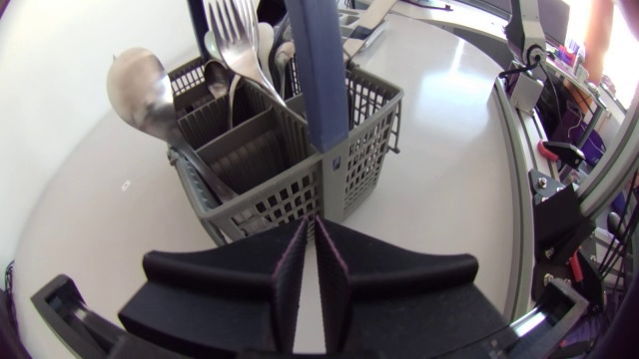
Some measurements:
> distance from camera to the surface at (425, 109)?
a: 0.146 metres
b: 0.318 metres
b
> distance from camera to the surface at (263, 195)?
a: 0.121 metres
b: 0.059 metres
a
> distance from camera to the surface at (290, 177)?
a: 0.077 metres
b: 0.126 metres
c: 0.047 metres
b
> distance from camera to the surface at (374, 175)?
a: 0.107 metres
b: 0.208 metres
b
> distance from camera to the surface at (401, 209)?
a: 0.215 metres
b: 0.118 metres
c: 0.065 metres
d: 0.389 metres
a
> distance from camera to the surface at (205, 299)?
a: 0.021 metres
b: 0.036 metres
b
